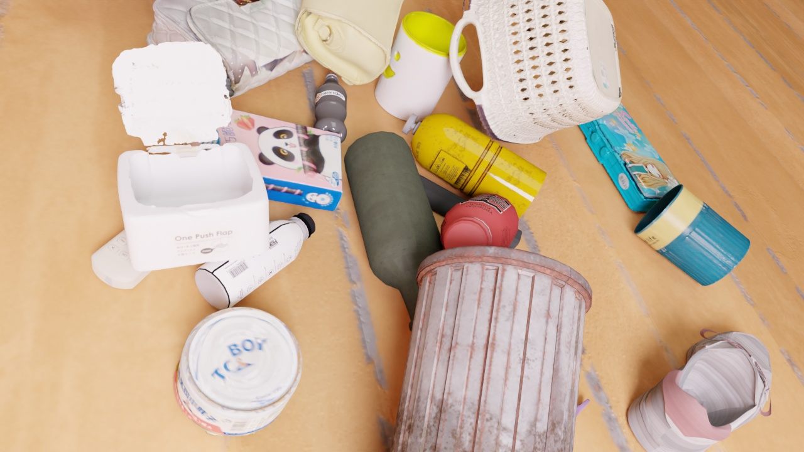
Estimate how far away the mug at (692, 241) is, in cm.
73.4
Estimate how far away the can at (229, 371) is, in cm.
42.1
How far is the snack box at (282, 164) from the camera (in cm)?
57.1
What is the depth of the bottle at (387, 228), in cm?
54.9
